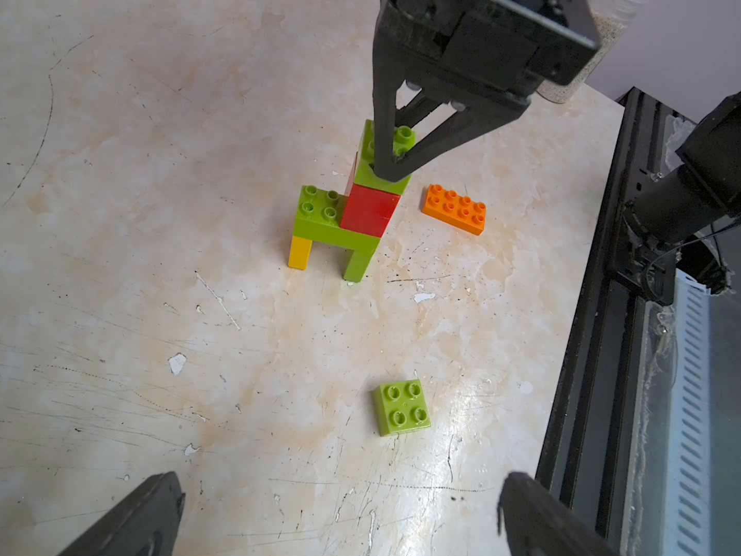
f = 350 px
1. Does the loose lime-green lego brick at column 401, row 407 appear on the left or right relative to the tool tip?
right
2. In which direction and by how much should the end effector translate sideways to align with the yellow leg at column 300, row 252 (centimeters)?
2.6 cm to the left
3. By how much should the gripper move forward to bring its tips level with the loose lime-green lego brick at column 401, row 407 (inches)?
approx. 4.7 in
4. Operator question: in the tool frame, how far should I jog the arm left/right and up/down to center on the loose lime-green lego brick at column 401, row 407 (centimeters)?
4.7 cm to the right; 8.5 cm down
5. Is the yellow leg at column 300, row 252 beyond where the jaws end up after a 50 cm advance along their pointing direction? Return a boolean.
false
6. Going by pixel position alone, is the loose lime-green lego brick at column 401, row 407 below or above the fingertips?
above
